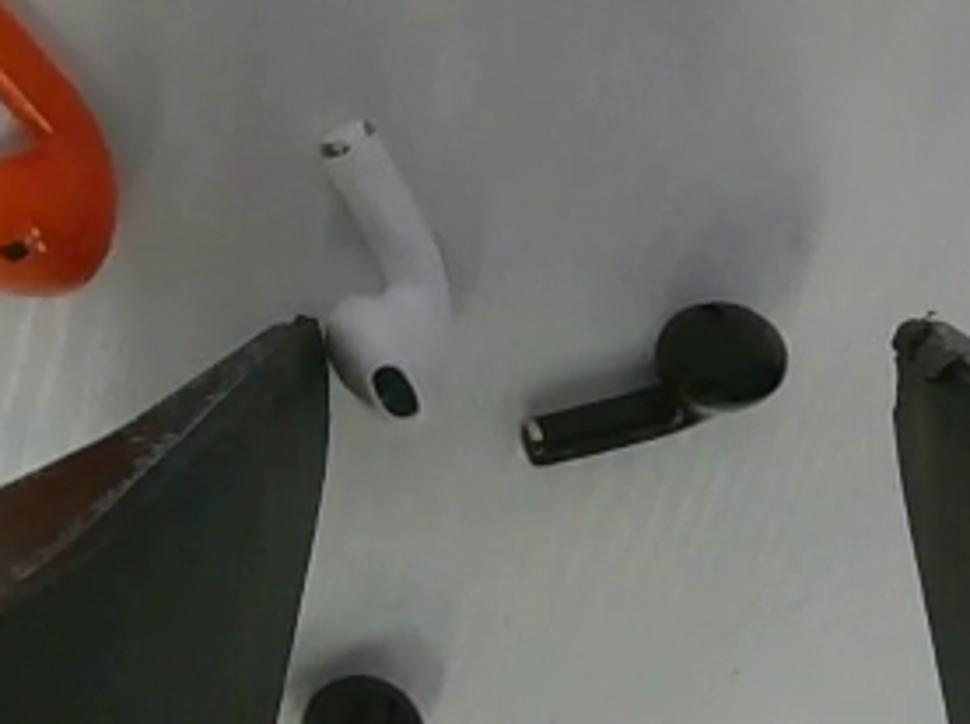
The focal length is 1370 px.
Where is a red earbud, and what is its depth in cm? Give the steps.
Location: (19, 180)
Edges: (8, 3), (39, 295)
Apparent size = √((39 - 8)² + (295 - 3)²) = 294 px
True size ≈ 2.8 cm
Distance from the camera = focal length × true size / apparent size = 1370 × 2.8 / 294 = 13.0 cm
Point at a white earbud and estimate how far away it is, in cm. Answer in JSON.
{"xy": [383, 313], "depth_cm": 15.4}
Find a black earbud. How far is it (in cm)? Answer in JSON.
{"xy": [723, 358], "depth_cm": 16.1}
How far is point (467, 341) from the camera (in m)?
0.159
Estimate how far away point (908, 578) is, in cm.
19.2
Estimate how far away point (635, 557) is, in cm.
17.5
